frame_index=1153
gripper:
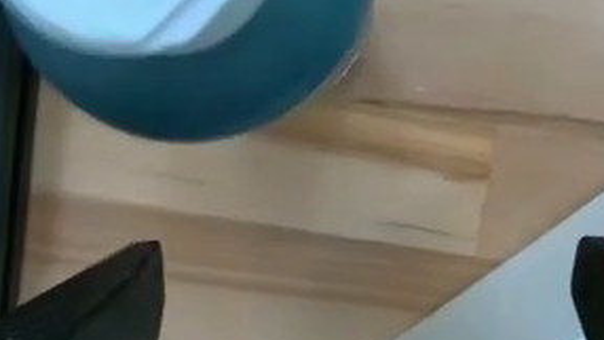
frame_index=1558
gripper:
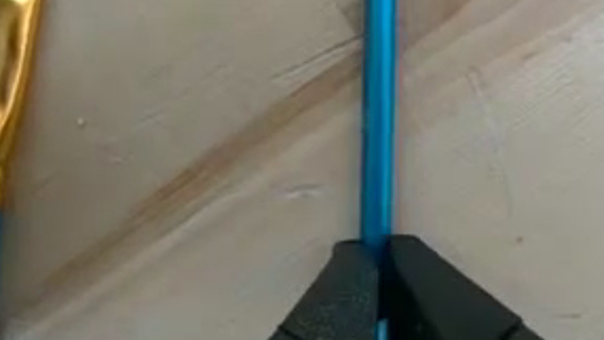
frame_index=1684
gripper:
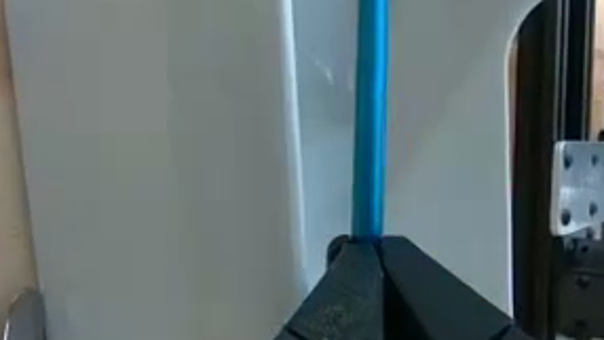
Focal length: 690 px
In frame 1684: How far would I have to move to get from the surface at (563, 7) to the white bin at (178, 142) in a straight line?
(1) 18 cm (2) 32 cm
(2) 32 cm
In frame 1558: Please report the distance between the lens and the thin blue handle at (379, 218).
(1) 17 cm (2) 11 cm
(2) 11 cm
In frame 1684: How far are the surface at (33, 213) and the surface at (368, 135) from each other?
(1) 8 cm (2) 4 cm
(1) 8 cm
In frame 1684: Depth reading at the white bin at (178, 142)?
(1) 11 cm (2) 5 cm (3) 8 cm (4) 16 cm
(1) 11 cm
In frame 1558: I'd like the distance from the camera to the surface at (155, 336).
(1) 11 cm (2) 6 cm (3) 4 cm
(1) 11 cm
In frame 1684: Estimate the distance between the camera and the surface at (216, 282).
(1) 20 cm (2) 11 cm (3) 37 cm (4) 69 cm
(2) 11 cm
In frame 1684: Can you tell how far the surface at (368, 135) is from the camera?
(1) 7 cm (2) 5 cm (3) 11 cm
(3) 11 cm
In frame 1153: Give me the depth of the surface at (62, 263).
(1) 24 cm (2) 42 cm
(1) 24 cm
